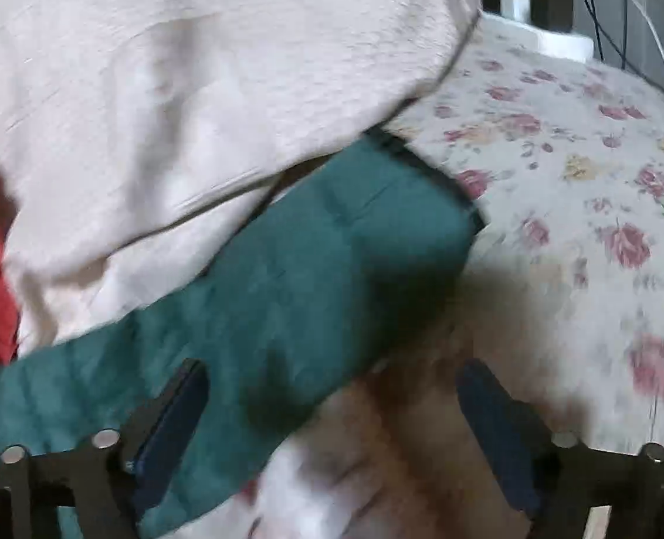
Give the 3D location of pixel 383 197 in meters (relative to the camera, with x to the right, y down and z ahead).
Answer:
(0.026, -0.037, 0.180)

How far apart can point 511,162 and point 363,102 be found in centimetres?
12.6

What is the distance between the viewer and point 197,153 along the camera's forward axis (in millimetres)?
248

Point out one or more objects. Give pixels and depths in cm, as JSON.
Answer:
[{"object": "cream pillow", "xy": [159, 45], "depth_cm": 22.3}, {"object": "bedspread", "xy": [616, 215], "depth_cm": 15.2}]

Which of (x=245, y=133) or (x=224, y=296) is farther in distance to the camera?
(x=245, y=133)

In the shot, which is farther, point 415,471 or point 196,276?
point 196,276

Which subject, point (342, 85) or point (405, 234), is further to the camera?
point (342, 85)

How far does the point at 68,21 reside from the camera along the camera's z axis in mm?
213

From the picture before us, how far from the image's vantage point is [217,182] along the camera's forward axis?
25.5cm

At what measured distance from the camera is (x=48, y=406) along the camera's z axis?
0.188 metres

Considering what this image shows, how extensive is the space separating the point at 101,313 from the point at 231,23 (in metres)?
0.256

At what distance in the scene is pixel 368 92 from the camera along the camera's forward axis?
0.265 meters

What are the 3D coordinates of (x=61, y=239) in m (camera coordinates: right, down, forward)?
(-0.220, -0.024, 0.234)

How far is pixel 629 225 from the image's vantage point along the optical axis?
14.5 cm

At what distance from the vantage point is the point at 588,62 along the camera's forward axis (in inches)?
11.26

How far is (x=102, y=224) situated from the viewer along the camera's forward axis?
0.765ft

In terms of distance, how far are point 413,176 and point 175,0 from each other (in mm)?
258

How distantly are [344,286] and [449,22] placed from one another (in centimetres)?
29.7
